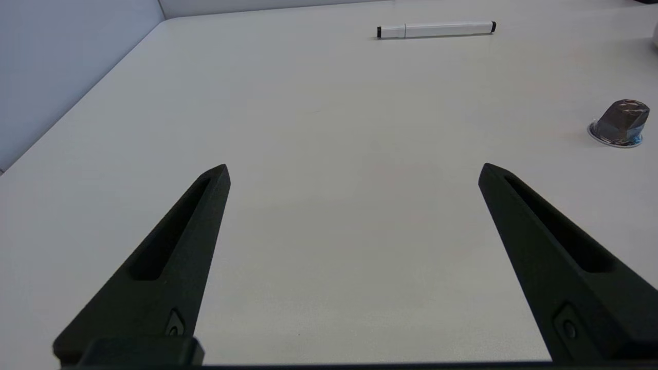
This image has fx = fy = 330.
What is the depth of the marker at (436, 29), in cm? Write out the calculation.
Physical span ≈ 15.3 cm
Endpoints: (377, 31), (495, 28)
Apparent span = sqrt((495 - 377)^2 + (31 - 28)^2) = 118 px
Distance from the camera = focal length * physical span / apparent span = 330 * 15.3 / 118 = 42.8 cm
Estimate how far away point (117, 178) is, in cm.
27.2
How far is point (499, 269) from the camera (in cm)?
18.8
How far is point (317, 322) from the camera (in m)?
0.173
